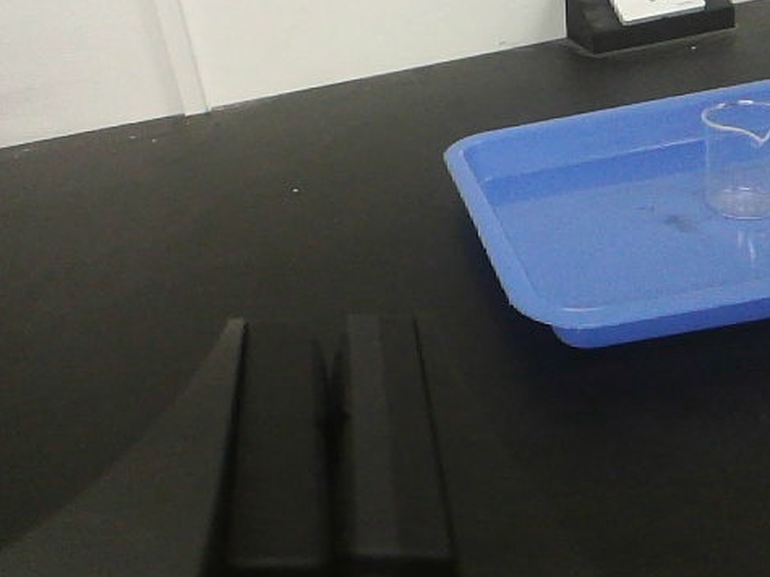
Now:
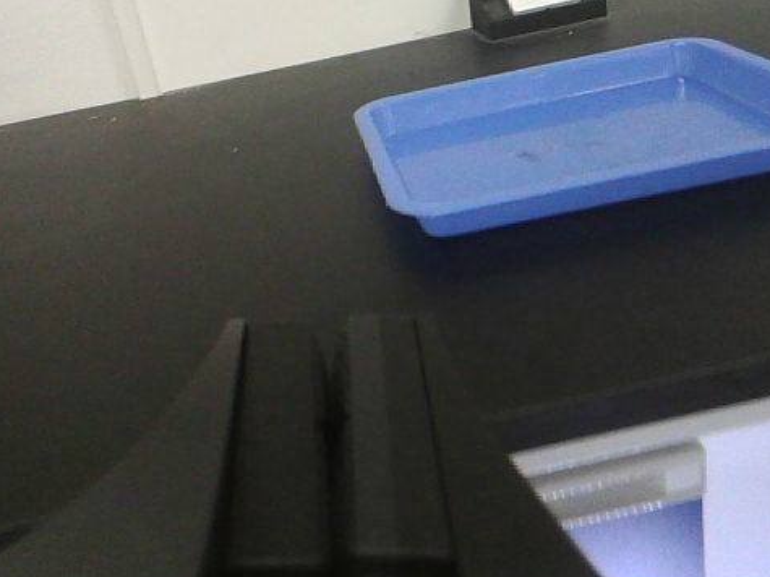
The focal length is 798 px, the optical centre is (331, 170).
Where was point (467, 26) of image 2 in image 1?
[562, 35]
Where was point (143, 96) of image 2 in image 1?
[188, 112]
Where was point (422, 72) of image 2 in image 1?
[514, 93]
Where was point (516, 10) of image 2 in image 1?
[626, 19]
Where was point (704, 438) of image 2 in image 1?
out of view
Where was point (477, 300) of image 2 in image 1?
[655, 467]
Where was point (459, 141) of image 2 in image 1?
[580, 195]
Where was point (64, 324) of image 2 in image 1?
[81, 448]
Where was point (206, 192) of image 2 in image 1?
[262, 249]
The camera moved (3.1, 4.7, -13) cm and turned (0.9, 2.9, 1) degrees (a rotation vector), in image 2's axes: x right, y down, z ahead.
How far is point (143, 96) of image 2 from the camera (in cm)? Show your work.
Match in image 1: (188, 112)
Lens distortion: small
Without the rotation = (188, 112) rotated by (-0.9, -2.9, -1) degrees = (145, 127)
Disparity in y = 127 − 96 = 31 px
Pixels from centre = 127 − 170 = -43 px
Depth = (focal length × move down − pixels from centre × move ahead) / disparity = (798 × 4.7 − (-43) × (-13)) / 31 = (3750.6 − 559) / 31 = 3191.6 / 31 = 103.0 cm
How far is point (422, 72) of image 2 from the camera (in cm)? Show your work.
Match in image 1: (514, 93)
Lens distortion: small
Without the rotation = (514, 93) rotated by (-0.9, -2.9, -1) degrees = (470, 104)
Disparity in x = 470 − 422 = 48 px
Pixels from centre = 470 − 331 = 139 px
Depth = (focal length × move right − pixels from centre × move ahead) / disparity = (798 × 3.1 − 139 × (-13)) / 48 = (2473.8 − (-1807)) / 48 = 4280.8 / 48 = 89.2 cm
